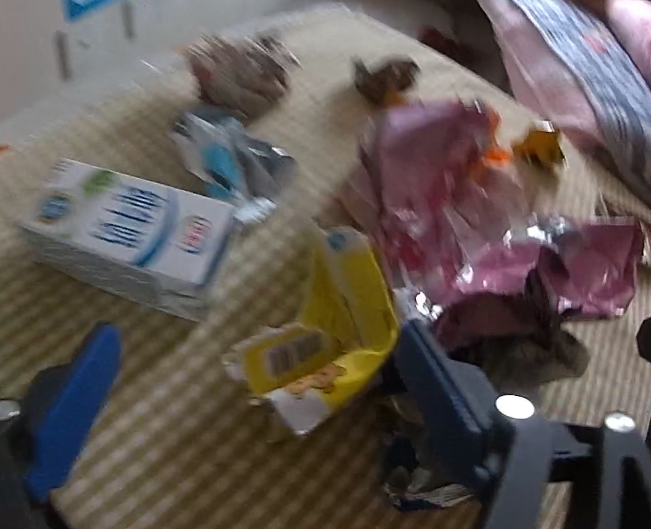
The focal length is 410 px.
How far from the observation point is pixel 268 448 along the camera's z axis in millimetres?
176

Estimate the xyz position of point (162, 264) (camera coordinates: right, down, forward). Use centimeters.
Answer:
(-7.2, 0.1, 17.1)

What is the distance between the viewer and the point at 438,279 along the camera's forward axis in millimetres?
188

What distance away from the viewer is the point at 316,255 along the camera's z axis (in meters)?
0.208

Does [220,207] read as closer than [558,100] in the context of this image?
Yes

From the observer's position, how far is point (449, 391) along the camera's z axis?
0.084 meters

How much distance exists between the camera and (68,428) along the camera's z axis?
0.228 ft

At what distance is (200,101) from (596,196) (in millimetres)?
399

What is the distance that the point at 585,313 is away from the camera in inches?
6.22

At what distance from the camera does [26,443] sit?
58 mm

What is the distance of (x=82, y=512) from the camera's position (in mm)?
134

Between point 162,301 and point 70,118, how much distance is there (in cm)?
19.4

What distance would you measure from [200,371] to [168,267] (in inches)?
2.16

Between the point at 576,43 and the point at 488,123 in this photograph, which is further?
the point at 576,43

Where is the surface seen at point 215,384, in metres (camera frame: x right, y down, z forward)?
(-0.051, 0.059, 0.187)

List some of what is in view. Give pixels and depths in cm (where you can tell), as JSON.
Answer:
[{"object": "pink foil bag", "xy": [456, 225]}, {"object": "yellow torn packet", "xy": [329, 331], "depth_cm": 19.4}, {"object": "striped tablecloth", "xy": [196, 498], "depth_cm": 15.5}]

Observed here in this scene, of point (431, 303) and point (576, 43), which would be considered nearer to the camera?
point (431, 303)

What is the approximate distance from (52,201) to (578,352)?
0.294 m
